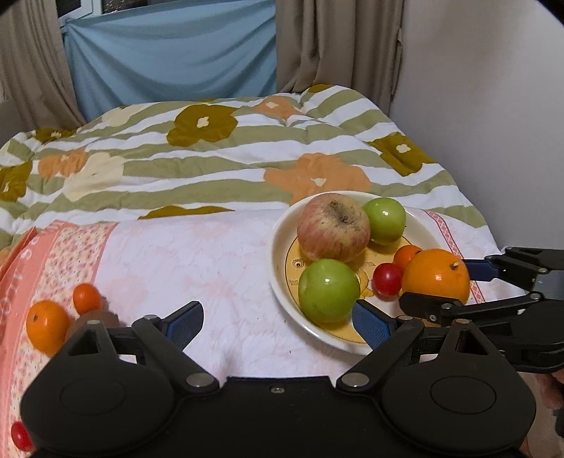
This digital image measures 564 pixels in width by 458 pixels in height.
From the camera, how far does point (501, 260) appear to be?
159 mm

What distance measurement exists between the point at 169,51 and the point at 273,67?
0.564m

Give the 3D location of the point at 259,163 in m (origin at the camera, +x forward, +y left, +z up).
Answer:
(0.716, 0.053, 0.231)

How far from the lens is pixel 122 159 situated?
2.361 feet

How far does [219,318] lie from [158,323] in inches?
5.34

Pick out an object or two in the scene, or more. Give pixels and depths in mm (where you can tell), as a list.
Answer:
- cream plate (282, 243): 270 mm
- flowered striped quilt (211, 158): 718 mm
- big orange (437, 276): 169 mm
- brown fruit (93, 314)
- red cherry tomato (387, 279): 235 mm
- wall (486, 105)

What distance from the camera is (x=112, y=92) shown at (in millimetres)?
1065

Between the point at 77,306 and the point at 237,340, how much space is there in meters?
0.168

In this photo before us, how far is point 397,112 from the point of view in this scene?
3.857 feet

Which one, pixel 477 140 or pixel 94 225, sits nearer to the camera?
pixel 94 225

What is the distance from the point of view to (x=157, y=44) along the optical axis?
0.947 m

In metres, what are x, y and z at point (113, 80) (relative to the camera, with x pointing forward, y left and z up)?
(1.017, 0.898, 0.899)

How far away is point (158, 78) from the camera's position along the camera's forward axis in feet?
3.566

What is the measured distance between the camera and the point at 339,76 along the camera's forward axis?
1029 millimetres

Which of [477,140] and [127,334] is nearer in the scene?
[127,334]

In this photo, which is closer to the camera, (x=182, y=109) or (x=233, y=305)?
(x=233, y=305)

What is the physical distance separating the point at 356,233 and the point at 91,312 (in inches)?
10.26

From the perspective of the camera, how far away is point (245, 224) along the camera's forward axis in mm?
316
